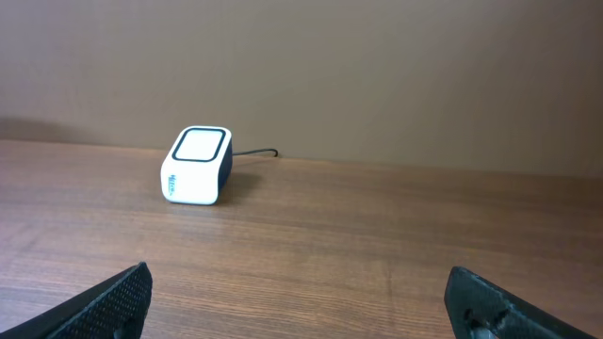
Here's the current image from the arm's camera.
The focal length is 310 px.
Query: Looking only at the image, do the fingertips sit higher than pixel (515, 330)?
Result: yes
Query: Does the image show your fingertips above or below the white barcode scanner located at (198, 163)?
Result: below
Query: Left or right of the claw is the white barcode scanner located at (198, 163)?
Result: left
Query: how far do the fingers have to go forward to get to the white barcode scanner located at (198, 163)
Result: 34.4 centimeters
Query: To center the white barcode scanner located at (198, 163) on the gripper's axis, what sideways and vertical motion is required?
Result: left 15.2 centimeters, down 11.0 centimeters
